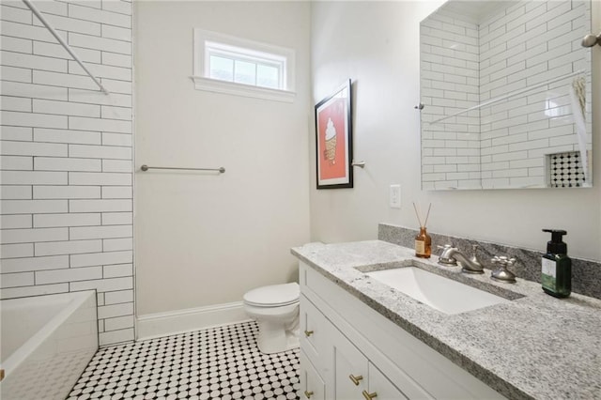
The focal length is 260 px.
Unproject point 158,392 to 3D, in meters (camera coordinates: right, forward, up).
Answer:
(-0.78, 1.44, -1.05)

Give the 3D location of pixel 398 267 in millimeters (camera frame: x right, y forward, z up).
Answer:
(394, 1052, -269)

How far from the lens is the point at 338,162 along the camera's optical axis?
6.40 feet

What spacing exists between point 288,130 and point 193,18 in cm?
116

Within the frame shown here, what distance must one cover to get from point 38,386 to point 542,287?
2.01 meters

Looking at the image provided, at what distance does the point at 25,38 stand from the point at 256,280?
2319 mm

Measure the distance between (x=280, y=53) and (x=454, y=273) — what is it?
7.57 ft

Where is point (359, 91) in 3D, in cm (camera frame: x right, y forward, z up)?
(38, 172, 71)

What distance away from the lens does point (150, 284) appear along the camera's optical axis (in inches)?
80.6

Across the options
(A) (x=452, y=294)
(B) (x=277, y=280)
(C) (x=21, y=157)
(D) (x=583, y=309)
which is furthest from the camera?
(B) (x=277, y=280)

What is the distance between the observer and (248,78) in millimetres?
2373

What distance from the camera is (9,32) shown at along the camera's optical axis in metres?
1.63

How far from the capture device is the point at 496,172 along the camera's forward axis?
931mm

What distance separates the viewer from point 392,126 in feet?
4.69

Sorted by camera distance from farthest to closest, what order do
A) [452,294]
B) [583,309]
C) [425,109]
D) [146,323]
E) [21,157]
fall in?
[146,323]
[21,157]
[425,109]
[452,294]
[583,309]

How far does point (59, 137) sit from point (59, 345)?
4.17ft

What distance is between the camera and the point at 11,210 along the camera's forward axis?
1635mm

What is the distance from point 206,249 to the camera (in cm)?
219

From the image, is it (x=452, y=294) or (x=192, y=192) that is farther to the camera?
(x=192, y=192)

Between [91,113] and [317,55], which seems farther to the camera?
[317,55]

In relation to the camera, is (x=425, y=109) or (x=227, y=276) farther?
(x=227, y=276)

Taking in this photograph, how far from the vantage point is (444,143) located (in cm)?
114

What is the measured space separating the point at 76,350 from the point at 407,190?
2.09 meters
